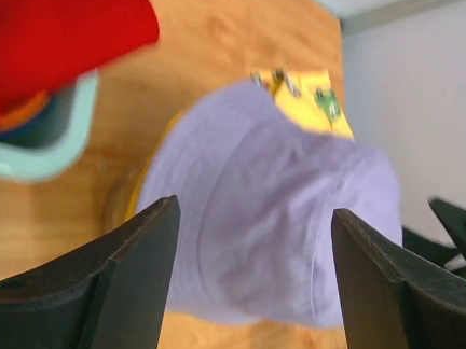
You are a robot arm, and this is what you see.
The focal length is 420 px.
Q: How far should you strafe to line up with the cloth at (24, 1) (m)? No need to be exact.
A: Left by 0.12 m
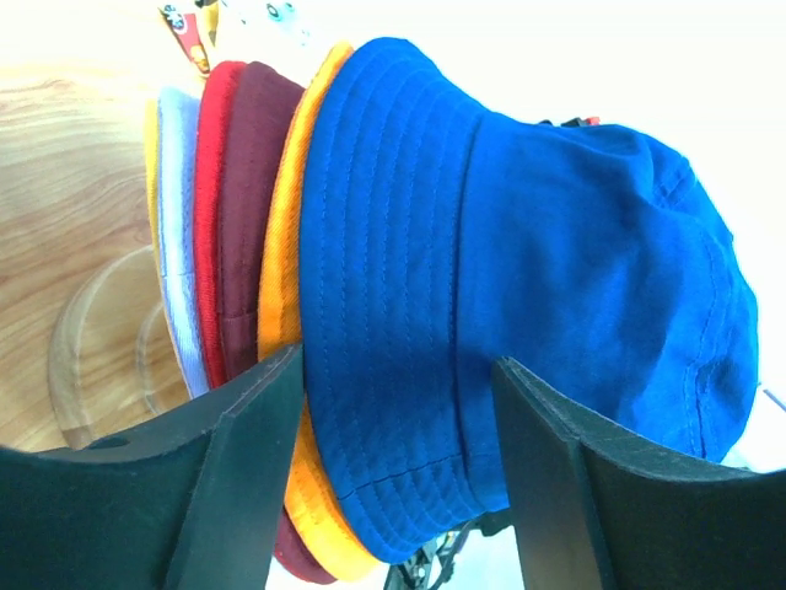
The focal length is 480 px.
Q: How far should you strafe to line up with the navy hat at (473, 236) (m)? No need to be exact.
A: Right by 0.02 m
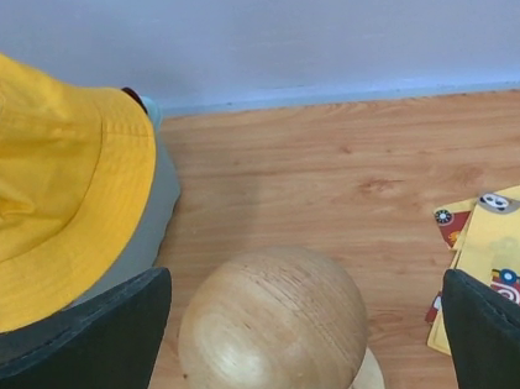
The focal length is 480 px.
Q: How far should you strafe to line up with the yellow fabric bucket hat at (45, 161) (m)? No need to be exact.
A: Left by 0.22 m
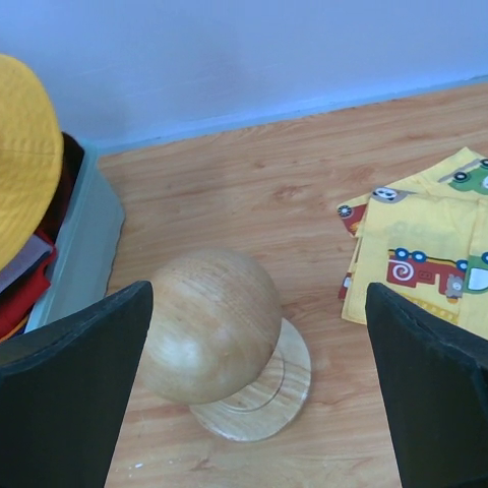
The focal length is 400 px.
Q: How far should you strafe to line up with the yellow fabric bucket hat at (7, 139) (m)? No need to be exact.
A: Left by 0.21 m
